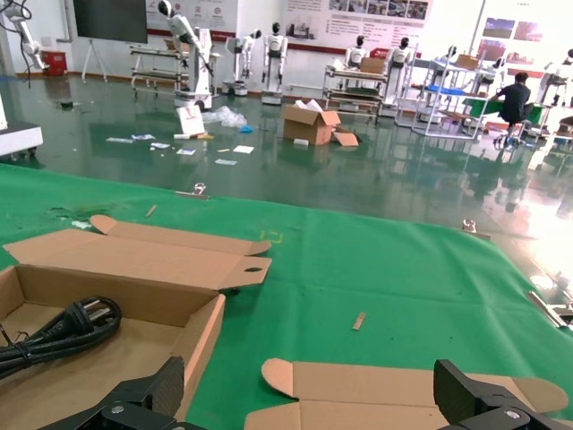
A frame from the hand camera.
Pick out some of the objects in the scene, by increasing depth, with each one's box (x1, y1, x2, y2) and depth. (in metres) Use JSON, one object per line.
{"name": "small cardboard scrap", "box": [244, 358, 569, 430], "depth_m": 0.337}
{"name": "black power cable", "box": [0, 297, 122, 380], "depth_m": 0.338}
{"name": "open cardboard box", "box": [0, 216, 271, 430], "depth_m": 0.390}
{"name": "flattened cardboard piece", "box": [4, 229, 271, 291], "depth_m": 0.459}
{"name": "flattened cardboard piece", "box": [90, 215, 271, 256], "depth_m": 0.584}
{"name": "white humanoid robot", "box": [0, 0, 47, 157], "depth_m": 2.575}
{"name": "small cardboard scrap", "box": [176, 105, 205, 137], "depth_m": 3.874}
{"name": "flattened cardboard piece", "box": [333, 133, 359, 147], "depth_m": 4.232}
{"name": "clear plastic bag", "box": [202, 107, 247, 128], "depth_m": 4.547}
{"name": "white humanoid robot", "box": [158, 0, 214, 109], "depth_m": 4.849}
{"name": "white humanoid robot", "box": [384, 38, 412, 107], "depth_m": 5.019}
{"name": "white humanoid robot", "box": [345, 36, 370, 70], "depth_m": 5.209}
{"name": "white humanoid robot", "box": [261, 22, 288, 105], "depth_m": 5.279}
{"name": "white humanoid robot", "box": [222, 30, 261, 97], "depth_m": 5.378}
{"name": "black display screen", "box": [73, 0, 148, 43], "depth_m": 5.638}
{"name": "red box", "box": [41, 51, 67, 76], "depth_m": 5.750}

